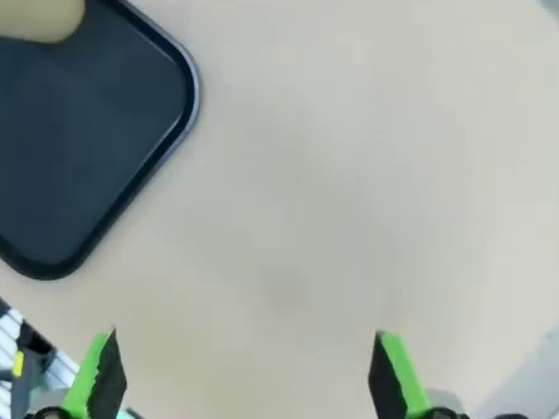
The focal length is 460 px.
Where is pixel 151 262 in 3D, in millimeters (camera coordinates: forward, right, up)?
(406, -117, -49)

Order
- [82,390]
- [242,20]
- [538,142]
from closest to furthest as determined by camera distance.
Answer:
[82,390], [242,20], [538,142]

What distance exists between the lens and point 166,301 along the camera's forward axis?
16.29 inches

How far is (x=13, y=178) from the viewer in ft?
1.261

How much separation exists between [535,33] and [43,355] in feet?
2.296

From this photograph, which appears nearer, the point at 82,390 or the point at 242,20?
the point at 82,390

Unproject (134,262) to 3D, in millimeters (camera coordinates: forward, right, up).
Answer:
(406, -134, -49)

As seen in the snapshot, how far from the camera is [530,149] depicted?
0.404 metres

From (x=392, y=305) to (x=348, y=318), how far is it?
45 mm

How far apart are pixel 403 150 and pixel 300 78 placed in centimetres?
11.1

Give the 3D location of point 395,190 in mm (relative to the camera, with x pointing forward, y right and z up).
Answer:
(406, 106, 17)

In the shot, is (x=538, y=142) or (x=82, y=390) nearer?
(x=82, y=390)

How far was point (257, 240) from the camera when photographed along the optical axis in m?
0.408

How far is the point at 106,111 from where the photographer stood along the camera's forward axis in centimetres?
37.8

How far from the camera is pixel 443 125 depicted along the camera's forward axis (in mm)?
397

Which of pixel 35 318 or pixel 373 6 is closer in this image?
pixel 373 6

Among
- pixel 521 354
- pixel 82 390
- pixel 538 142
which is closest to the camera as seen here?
pixel 82 390

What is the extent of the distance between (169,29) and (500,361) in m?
0.475

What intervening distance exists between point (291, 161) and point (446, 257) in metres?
0.175

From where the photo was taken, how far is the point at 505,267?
0.425 metres

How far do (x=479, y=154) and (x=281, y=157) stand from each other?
187 millimetres

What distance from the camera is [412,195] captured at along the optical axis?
407mm

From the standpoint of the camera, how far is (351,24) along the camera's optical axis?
377 mm
